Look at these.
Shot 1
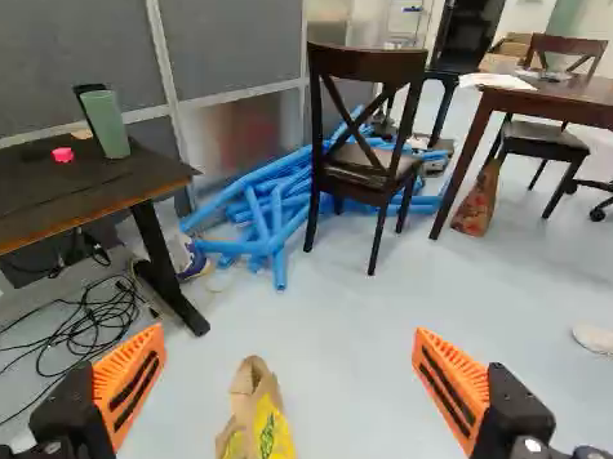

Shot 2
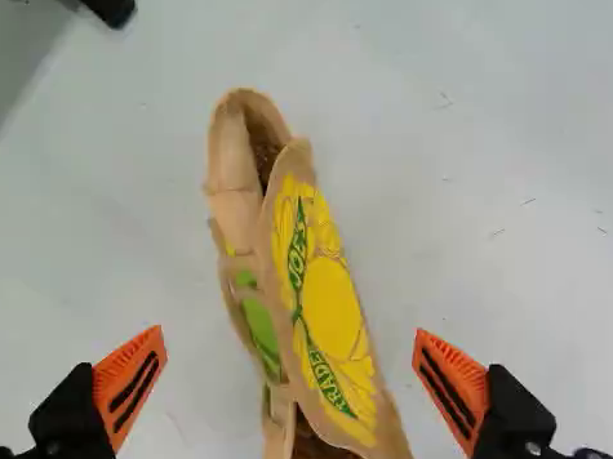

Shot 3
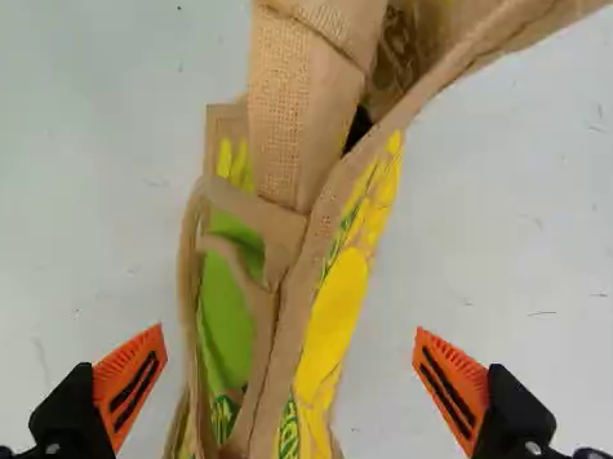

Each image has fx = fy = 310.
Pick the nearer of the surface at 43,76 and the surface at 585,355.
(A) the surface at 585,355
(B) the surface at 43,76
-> (B) the surface at 43,76
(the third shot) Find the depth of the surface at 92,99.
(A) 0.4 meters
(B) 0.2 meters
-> (A) 0.4 meters
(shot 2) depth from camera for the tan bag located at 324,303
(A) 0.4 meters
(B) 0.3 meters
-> (A) 0.4 meters
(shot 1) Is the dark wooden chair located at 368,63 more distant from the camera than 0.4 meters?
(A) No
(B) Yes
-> (B) Yes
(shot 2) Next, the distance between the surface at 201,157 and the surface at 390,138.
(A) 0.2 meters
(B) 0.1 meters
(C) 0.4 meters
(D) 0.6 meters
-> (C) 0.4 meters
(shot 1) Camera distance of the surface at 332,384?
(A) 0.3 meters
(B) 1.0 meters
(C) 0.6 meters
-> (B) 1.0 meters
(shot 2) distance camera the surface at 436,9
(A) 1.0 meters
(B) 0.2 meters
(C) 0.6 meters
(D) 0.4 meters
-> (C) 0.6 meters
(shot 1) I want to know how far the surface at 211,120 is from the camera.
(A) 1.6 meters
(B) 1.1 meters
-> (A) 1.6 meters
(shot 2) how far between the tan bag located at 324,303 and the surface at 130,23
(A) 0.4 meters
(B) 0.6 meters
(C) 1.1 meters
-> (B) 0.6 meters
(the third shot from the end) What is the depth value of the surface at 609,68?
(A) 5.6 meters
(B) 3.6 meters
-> (A) 5.6 meters
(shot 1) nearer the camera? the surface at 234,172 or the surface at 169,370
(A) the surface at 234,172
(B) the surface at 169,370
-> (B) the surface at 169,370
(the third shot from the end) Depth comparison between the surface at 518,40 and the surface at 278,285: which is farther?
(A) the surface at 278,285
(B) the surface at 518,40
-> (B) the surface at 518,40
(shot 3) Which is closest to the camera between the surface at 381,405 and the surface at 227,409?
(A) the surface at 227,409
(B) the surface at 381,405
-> (A) the surface at 227,409
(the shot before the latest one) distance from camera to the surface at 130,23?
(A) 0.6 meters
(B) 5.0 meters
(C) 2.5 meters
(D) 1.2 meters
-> (A) 0.6 meters
